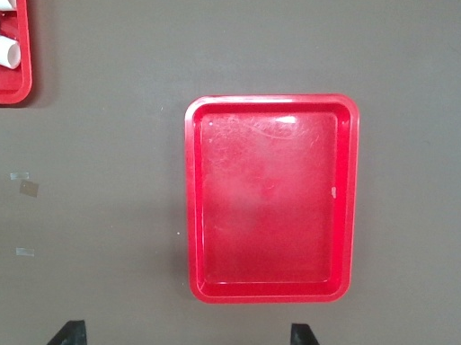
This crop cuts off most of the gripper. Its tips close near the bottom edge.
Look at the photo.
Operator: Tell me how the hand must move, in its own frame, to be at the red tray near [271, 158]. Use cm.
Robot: Right by 10.6 cm, up by 8.7 cm, forward by 40.9 cm
